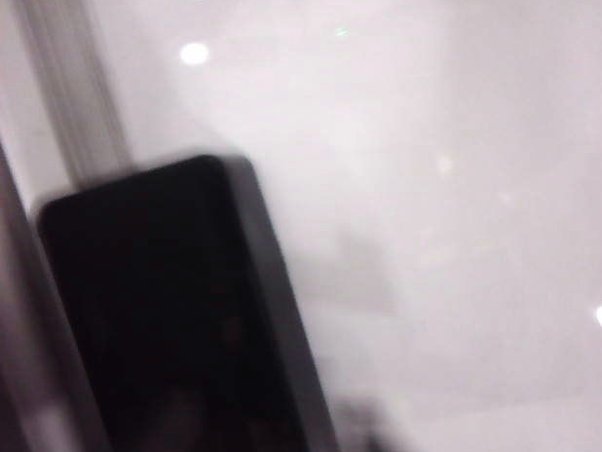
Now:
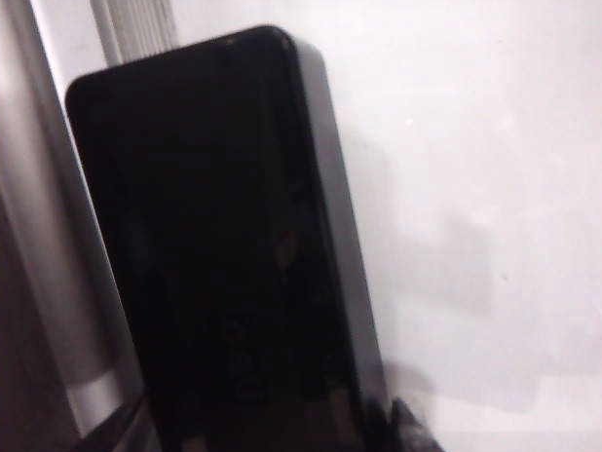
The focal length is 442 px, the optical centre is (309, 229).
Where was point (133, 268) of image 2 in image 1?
[92, 344]
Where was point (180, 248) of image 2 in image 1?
[134, 322]
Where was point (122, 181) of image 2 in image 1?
[78, 268]
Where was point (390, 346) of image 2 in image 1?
[332, 388]
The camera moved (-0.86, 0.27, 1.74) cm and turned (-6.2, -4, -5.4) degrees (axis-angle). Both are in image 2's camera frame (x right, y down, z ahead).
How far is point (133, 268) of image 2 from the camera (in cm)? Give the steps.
Same point in image 1: (92, 344)
Lens distortion: small
With the camera's turn undone = (92, 344) rotated by (6.2, 4, 5.4) degrees = (126, 273)
Shift in x = 126 - 133 = -7 px, too small to triangulate
Depth: about 9.7 cm
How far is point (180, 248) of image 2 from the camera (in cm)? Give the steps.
Same point in image 1: (134, 322)
Lens distortion: small
With the camera's turn undone = (134, 322) rotated by (6.2, 4, 5.4) degrees = (166, 257)
Shift in x = 166 - 180 = -14 px
Pixels from centre = 166 - 309 = -143 px
Depth = (focal length * move right - pixels from centre * move ahead) / shift = (442 * (-0.86) - (-143) * 1.74) / (-14) = (-380.12 - (-248.82)) / (-14) = -131.3 / (-14) = 9.4 cm
